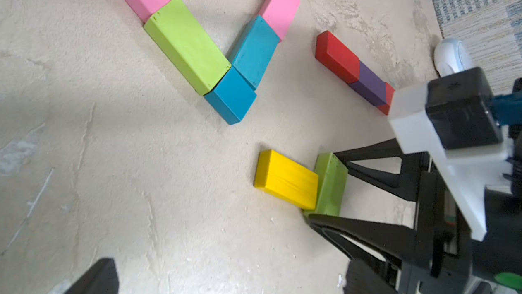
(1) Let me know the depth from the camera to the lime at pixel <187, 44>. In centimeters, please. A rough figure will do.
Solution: about 19 centimeters
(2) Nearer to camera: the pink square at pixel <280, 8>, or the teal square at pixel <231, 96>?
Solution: the teal square
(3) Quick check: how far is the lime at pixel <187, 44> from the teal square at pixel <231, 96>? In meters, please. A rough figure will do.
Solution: about 0.05 meters
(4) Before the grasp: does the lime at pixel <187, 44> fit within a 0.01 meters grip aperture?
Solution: no
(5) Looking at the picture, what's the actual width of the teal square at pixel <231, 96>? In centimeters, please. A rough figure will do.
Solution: about 3 centimeters
